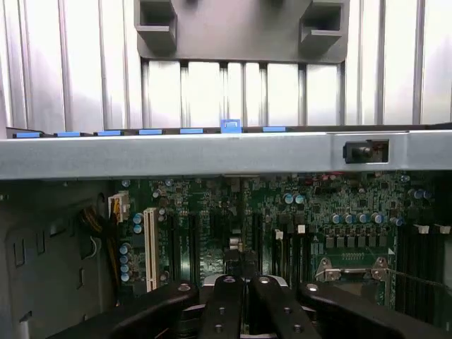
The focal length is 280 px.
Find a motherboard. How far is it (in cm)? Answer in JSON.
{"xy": [301, 226], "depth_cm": 25.5}
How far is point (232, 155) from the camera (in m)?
0.117
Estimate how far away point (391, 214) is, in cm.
27.1
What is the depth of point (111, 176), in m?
0.118
